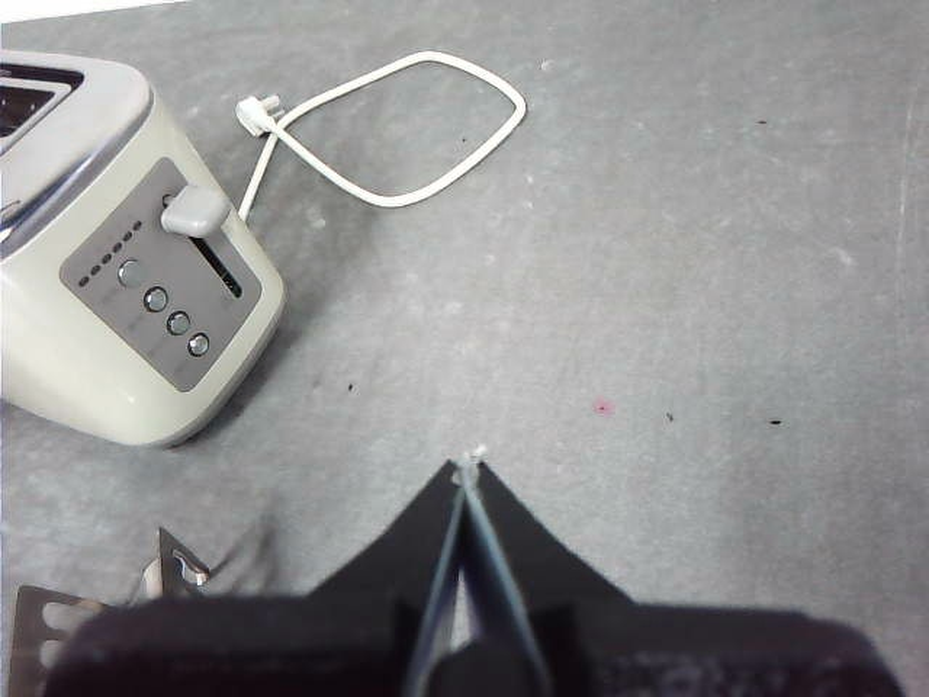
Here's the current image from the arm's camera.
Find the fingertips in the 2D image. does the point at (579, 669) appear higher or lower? lower
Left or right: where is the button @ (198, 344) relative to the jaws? left
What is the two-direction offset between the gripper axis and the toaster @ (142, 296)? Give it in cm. left 17.1 cm, down 2.6 cm
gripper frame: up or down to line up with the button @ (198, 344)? down
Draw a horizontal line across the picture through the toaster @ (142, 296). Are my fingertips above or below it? below
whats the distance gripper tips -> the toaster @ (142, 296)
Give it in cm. approximately 27.2 cm
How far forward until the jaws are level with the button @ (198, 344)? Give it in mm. approximately 237 mm
